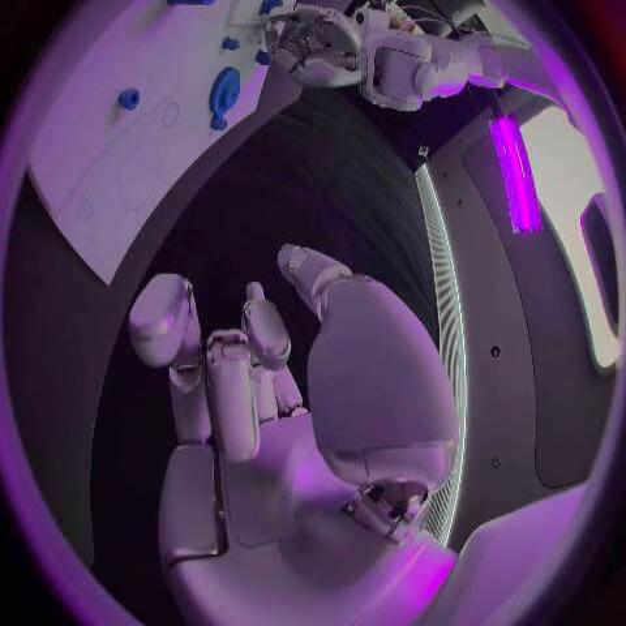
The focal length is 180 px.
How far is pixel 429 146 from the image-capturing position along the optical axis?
1927 mm

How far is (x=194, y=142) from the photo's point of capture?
0.570 feet

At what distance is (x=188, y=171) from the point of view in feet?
0.654
